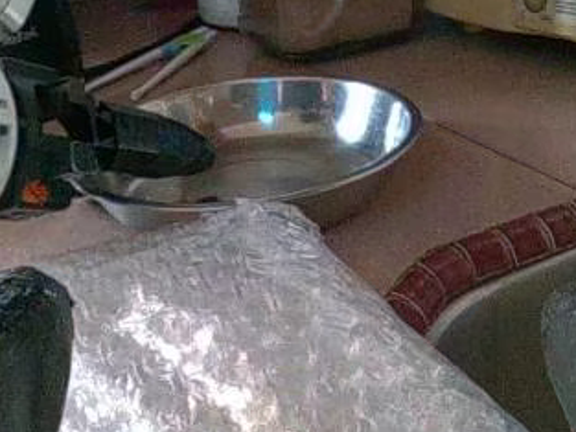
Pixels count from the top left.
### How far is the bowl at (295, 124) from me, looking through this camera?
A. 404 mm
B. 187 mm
A

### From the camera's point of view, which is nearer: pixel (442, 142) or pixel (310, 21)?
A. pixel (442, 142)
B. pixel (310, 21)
A

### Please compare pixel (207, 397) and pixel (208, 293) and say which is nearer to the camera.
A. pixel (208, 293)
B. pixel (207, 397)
B

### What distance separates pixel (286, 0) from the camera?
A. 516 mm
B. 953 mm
A

